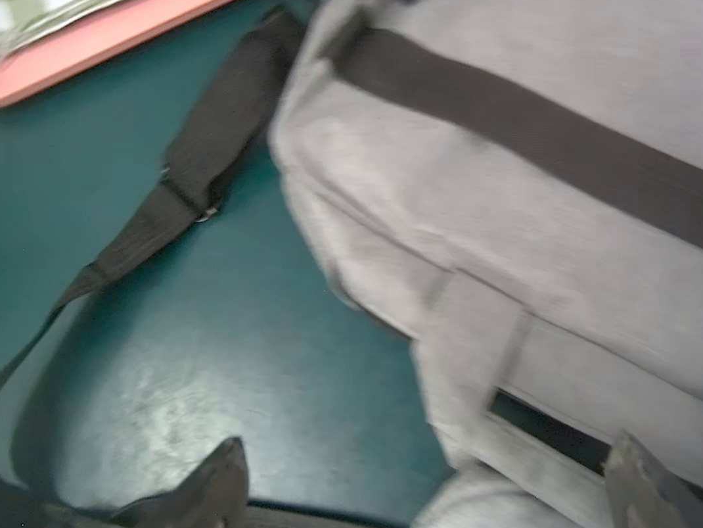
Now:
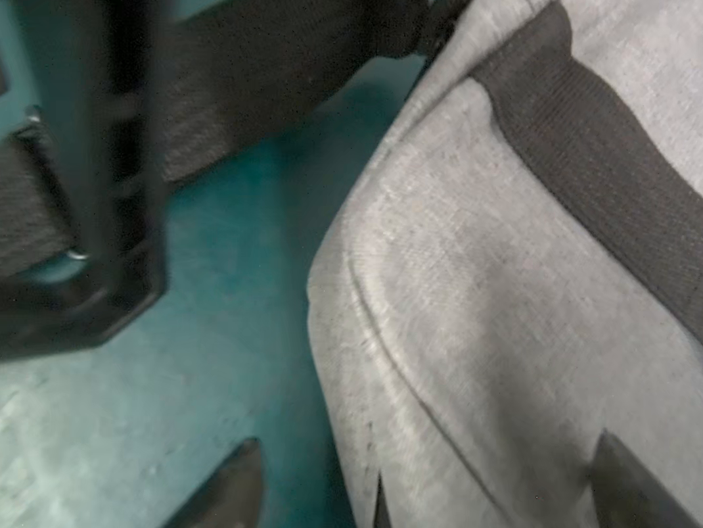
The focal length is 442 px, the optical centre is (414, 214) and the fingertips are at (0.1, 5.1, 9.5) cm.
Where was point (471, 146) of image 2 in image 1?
[325, 89]
